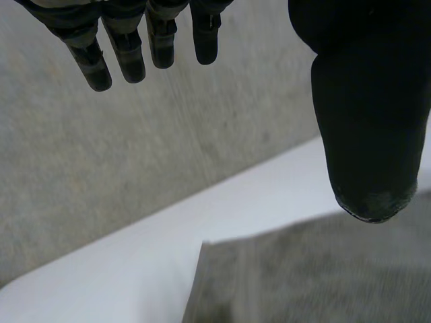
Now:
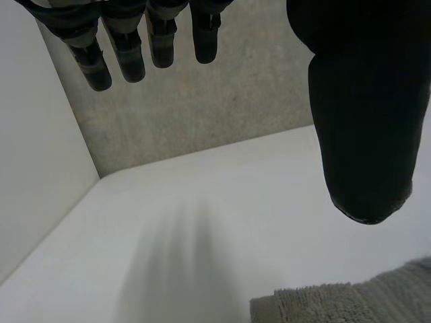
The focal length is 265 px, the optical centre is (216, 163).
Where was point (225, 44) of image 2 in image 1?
[107, 142]
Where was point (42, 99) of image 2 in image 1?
out of view
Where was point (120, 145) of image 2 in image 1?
[14, 252]
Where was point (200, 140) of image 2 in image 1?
[100, 228]
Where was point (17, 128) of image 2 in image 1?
out of view
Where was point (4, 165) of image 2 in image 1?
out of view
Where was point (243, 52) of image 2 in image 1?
[125, 146]
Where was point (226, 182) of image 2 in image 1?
[121, 279]
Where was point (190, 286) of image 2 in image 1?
out of view
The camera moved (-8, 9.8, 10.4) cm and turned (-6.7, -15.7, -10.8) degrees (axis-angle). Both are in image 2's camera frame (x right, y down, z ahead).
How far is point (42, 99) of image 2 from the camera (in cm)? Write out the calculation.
In image 1: out of view, so can't triangulate
Depth ≈ 48.1 cm
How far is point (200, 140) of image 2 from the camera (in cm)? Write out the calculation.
In image 1: (100, 228)
Lens distortion: small
Corrected for the turn = (100, 228) rotated by (6.7, 15.7, 10.8) degrees = (174, 178)
Shift in y = 178 − 140 = 38 px
Pixels from centre = 178 − 163 = 15 px
Depth = (focal length × move down − pixels from centre × move ahead) ÷ shift = (265 × 9.8 − 15 × 10.4) ÷ 38 = (2597 − 156) ÷ 38 = 2441 ÷ 38 = 64.2 cm
